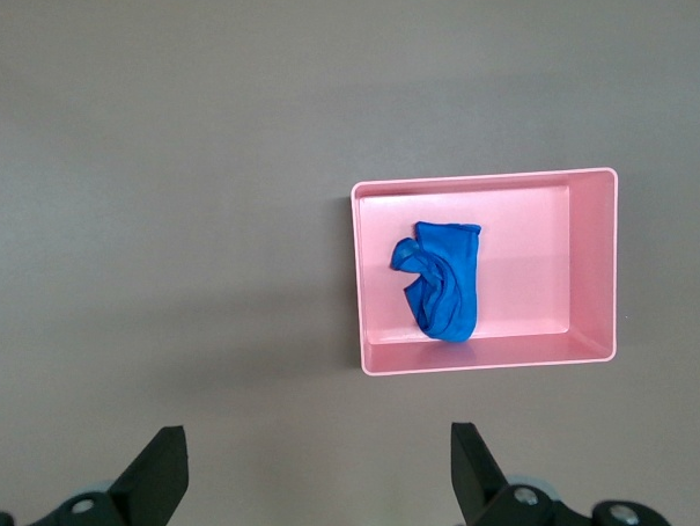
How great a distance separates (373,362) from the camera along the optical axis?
1.992 feet

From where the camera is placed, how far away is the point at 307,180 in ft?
2.08

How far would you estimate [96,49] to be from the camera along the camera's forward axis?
61.9cm

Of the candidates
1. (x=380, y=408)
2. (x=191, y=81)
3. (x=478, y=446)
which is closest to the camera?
(x=478, y=446)

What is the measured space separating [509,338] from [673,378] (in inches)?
10.14

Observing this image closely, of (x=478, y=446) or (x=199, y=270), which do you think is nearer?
(x=478, y=446)

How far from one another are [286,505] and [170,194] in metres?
0.51

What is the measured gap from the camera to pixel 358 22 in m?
0.61

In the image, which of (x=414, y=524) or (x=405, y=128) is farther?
(x=414, y=524)

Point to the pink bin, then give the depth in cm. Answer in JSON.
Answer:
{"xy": [596, 268], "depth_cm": 58.6}

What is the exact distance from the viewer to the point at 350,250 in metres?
0.65

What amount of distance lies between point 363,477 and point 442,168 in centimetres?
47.9

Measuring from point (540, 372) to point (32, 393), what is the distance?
77.1 cm

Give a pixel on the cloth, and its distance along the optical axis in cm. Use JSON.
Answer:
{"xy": [446, 294], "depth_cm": 62.1}

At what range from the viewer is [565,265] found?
64.3cm

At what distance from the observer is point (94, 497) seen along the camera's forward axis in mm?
107

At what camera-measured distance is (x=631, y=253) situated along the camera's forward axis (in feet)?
2.10

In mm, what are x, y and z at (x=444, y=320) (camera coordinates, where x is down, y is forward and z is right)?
(81, 631, 134)

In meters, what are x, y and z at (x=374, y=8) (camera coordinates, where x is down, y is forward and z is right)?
(-0.344, 0.608, 0.033)
